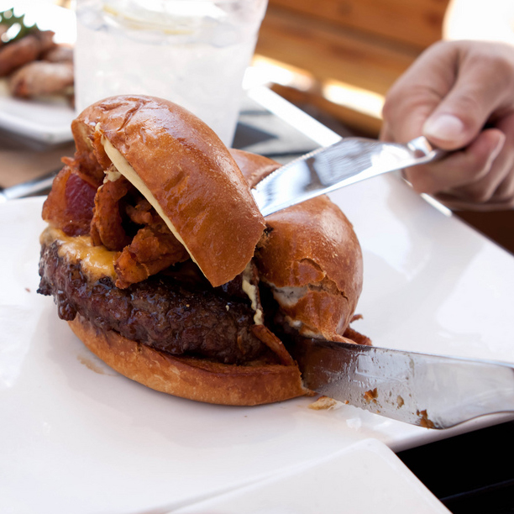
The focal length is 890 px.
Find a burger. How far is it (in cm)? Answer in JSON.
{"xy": [191, 257], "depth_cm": 30.3}
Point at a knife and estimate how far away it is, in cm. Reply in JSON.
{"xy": [338, 170], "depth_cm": 38.6}
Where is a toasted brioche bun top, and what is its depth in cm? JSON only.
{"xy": [177, 176], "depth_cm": 29.6}
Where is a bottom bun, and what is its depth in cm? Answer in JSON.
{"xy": [191, 371], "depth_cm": 32.4}
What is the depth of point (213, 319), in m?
0.32
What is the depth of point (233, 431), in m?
0.32
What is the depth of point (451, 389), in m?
0.29
